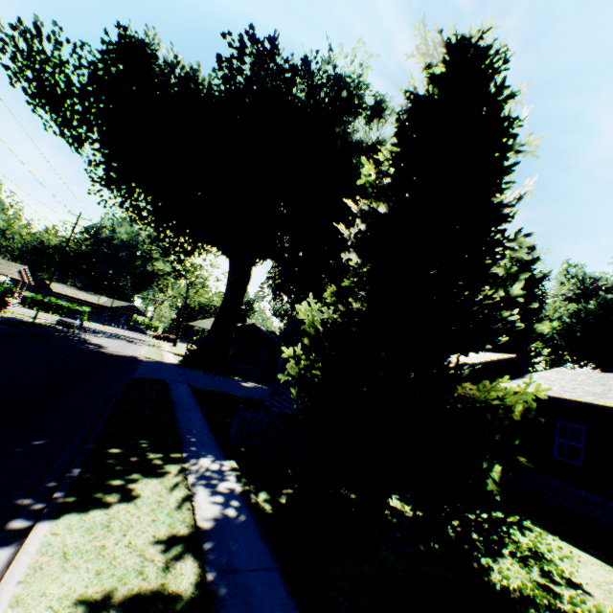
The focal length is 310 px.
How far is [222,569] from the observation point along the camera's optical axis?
4.15m

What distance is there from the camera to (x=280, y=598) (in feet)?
12.9

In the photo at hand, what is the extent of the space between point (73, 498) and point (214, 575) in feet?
8.57

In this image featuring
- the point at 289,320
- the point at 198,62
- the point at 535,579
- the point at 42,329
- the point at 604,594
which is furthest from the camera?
the point at 289,320

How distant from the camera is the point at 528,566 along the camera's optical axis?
676cm

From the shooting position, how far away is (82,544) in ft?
12.9

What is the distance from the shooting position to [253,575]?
420 cm

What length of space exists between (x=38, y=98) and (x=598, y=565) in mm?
37403

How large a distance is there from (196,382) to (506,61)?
2146cm

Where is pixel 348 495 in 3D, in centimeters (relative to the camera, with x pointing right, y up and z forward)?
(112, -507, 822)

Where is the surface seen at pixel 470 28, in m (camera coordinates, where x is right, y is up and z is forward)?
(4.42, 7.48, 8.24)

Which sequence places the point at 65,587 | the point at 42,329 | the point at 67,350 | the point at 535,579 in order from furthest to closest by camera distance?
the point at 42,329
the point at 67,350
the point at 535,579
the point at 65,587

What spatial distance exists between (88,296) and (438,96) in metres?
88.1

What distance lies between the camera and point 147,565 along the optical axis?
12.7ft

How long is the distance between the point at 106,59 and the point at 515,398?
3392cm

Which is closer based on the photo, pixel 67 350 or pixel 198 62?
pixel 67 350

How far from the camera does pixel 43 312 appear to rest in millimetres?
55406

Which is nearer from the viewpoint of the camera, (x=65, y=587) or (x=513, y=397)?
(x=65, y=587)

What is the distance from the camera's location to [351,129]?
37.7 metres

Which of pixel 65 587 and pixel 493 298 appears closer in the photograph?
pixel 65 587

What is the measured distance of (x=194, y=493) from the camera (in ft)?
19.5

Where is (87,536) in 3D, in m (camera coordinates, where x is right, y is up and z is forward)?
(-2.91, -3.06, 4.07)

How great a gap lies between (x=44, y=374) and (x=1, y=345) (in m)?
6.29
